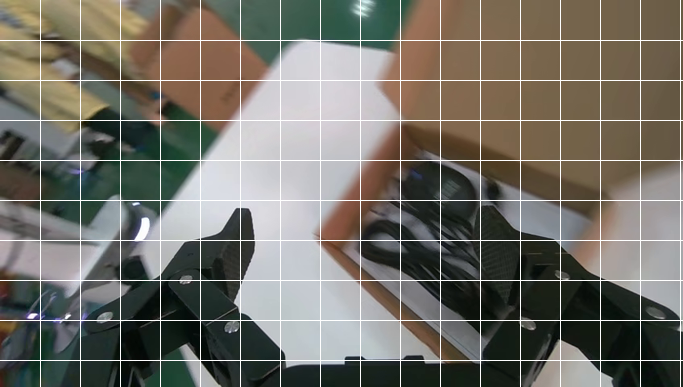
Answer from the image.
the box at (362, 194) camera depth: 0.4 meters
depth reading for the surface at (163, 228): 0.8 meters
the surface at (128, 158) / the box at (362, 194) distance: 3.4 meters
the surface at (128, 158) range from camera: 3.2 meters
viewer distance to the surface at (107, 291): 2.1 meters
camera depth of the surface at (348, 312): 0.4 meters
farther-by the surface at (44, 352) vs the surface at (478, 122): 2.3 meters
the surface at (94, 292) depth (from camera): 2.1 meters
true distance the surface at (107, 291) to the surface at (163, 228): 1.8 meters
